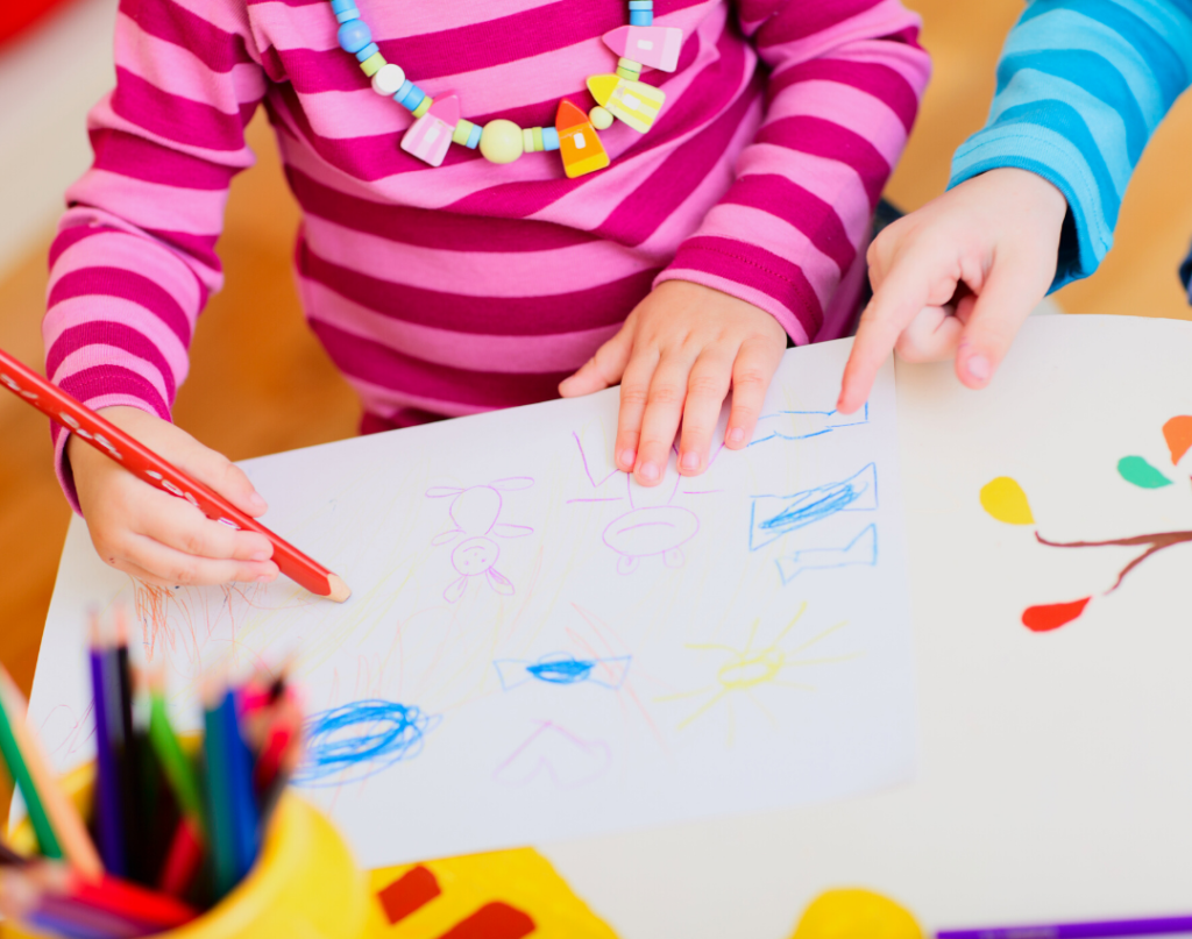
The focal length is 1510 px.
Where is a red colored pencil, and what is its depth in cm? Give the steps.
Pixel: (182, 859)
Edge pixels: (170, 895), (192, 823)
Size in pixels = √((192 - 170)² + (895 - 823)²) = 75 px
Real size ≈ 2.0 cm
Depth = focal length · real size / size in pixels = 1510 · 2.0 / 75 = 40.3 cm
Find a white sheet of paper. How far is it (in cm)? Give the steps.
Pixel: (555, 623)
Edge pixels: (37, 670), (907, 598)
Size in pixels = √((907 - 37)² + (670 - 598)²) = 873 px
Real size ≈ 33.6 cm
Depth = focal length · real size / size in pixels = 1510 · 33.6 / 873 = 58.1 cm
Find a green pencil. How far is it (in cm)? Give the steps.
Pixel: (176, 762)
Edge pixels: (150, 692), (204, 836)
Size in pixels = √((204 - 150)² + (836 - 692)²) = 154 px
Real size ≈ 4.1 cm
Depth = focal length · real size / size in pixels = 1510 · 4.1 / 154 = 40.2 cm
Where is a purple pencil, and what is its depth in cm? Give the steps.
Pixel: (105, 758)
Edge pixels: (93, 620), (112, 873)
Size in pixels = √((112 - 93)² + (873 - 620)²) = 254 px
Real size ≈ 6.8 cm
Depth = focal length · real size / size in pixels = 1510 · 6.8 / 254 = 40.4 cm
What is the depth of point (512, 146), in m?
0.743
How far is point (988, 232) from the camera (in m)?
0.641
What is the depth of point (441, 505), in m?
0.654
